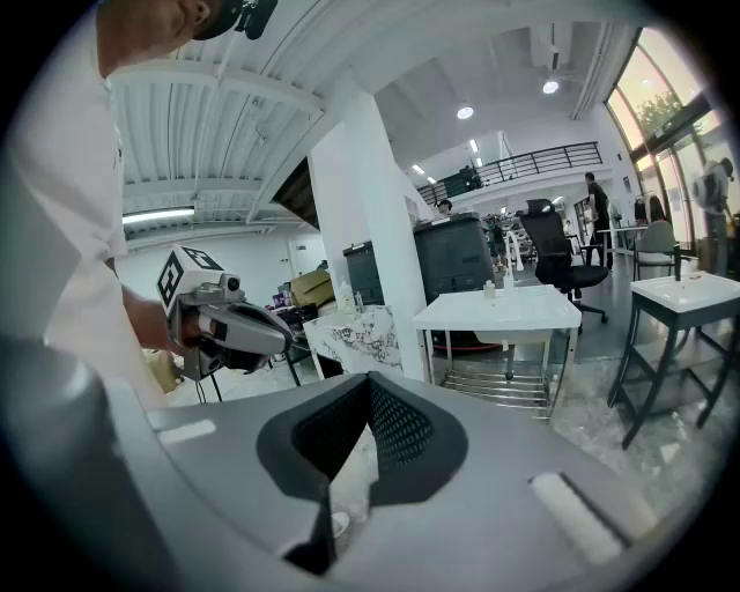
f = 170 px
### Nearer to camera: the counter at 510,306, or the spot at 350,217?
the counter at 510,306

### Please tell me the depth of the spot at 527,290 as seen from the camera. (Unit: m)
0.79 m

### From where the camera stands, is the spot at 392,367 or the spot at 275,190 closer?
the spot at 392,367

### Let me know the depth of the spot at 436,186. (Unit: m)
5.60 m

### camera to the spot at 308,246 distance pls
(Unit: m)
4.59 m

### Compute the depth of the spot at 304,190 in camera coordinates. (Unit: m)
2.66 m

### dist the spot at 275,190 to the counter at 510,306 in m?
3.26 m

